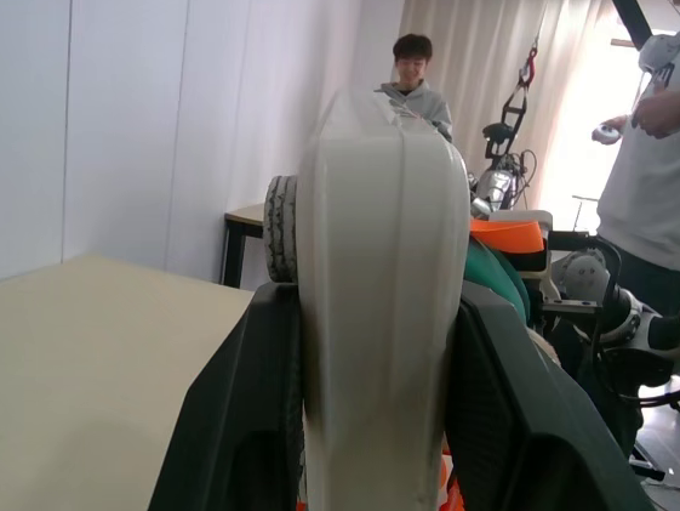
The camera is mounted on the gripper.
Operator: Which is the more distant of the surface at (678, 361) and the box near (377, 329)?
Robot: the surface at (678, 361)
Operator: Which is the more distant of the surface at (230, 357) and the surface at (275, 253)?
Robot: the surface at (275, 253)
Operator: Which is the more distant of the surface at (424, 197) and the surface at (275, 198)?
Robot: the surface at (275, 198)
